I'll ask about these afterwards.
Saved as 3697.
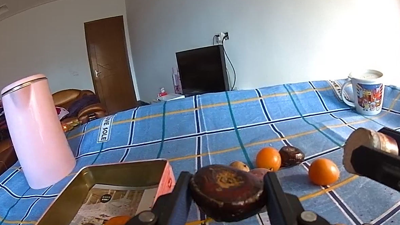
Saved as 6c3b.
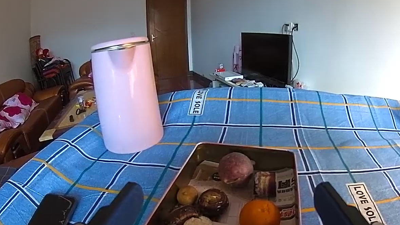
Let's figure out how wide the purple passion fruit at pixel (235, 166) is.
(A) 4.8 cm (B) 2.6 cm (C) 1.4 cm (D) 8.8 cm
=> A
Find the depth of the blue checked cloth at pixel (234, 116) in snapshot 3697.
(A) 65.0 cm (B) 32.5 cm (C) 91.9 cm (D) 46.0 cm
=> D
